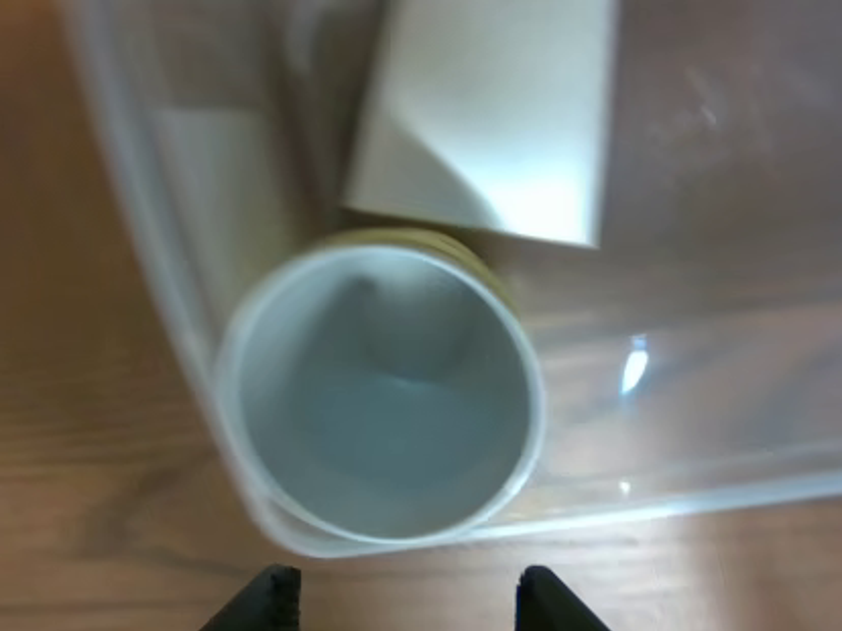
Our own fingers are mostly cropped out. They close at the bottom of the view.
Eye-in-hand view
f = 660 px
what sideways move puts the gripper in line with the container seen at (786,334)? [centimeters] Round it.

My estimate is 15 cm right.

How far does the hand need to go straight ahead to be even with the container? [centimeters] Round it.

Around 16 cm forward.

